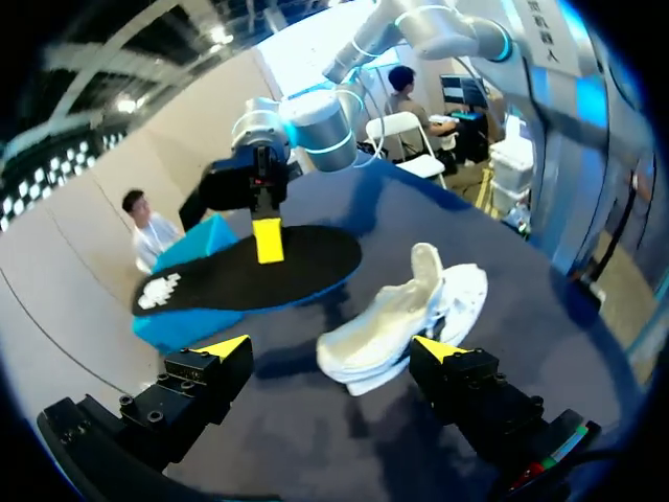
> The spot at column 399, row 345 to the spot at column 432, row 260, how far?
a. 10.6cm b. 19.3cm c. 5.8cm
a
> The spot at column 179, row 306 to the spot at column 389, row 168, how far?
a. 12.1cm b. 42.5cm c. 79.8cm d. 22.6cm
c
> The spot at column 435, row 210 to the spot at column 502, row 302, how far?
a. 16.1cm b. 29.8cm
b
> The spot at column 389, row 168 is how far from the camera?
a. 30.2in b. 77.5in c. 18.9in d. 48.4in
a
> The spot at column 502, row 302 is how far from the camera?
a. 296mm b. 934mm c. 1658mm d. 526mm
a
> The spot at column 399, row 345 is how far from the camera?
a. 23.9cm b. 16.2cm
a
